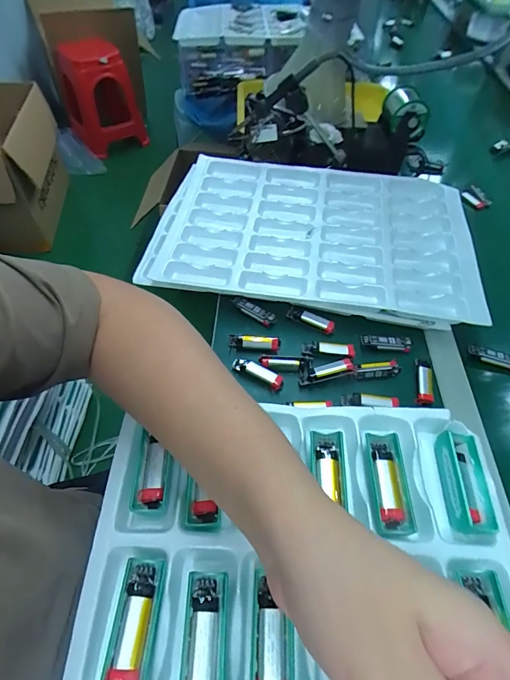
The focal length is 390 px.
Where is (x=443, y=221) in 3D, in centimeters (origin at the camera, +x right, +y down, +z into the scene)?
(30.9, -19.5, 63.4)

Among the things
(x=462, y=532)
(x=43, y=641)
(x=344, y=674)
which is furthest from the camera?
(x=462, y=532)

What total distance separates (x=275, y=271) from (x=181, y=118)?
1.521 metres

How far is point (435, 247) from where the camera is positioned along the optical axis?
0.595 m

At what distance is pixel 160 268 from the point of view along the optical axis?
1.824 feet

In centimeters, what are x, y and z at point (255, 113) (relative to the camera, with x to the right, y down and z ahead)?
(0.1, -40.1, 68.4)

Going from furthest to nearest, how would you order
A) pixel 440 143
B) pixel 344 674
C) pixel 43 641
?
pixel 440 143, pixel 43 641, pixel 344 674

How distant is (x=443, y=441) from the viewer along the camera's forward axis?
33.8cm

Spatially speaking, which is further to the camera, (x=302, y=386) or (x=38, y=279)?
(x=302, y=386)

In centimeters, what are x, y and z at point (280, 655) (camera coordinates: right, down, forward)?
(1.7, 20.5, 25.1)

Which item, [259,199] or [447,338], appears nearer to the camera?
[447,338]

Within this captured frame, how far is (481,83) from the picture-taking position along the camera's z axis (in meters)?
1.452

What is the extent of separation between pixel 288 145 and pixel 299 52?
16.2cm

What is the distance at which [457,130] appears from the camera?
1413mm

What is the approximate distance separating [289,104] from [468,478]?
620mm

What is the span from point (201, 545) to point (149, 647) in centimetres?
6.6

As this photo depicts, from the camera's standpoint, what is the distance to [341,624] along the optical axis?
0.502 ft

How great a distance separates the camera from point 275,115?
0.682 metres

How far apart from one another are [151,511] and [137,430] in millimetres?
68

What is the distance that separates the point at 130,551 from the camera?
284mm

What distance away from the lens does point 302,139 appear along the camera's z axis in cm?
73.7

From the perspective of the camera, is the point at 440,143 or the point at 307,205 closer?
the point at 307,205

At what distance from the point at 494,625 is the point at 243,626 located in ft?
0.557
